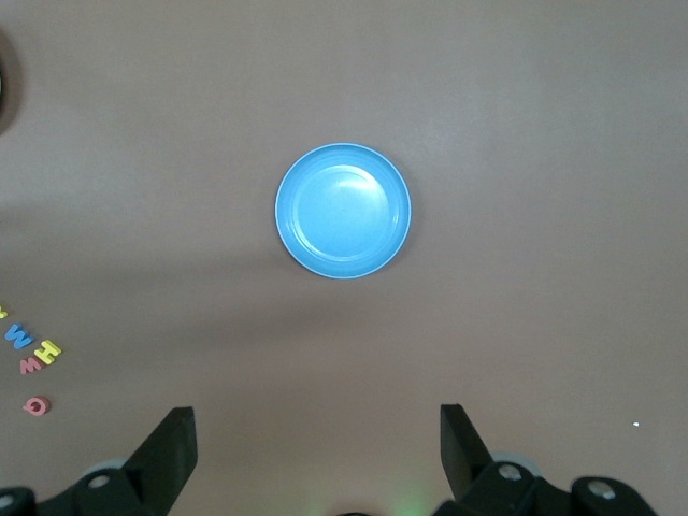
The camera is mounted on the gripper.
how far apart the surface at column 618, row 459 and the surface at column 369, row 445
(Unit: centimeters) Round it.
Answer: 41 cm
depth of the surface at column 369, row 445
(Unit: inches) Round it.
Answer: 27 in
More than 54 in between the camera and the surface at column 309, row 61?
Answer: no
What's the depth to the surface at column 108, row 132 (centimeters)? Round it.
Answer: 62 cm
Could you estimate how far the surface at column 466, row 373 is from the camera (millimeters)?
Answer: 667 mm
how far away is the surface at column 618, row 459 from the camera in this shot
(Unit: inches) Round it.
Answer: 27 in
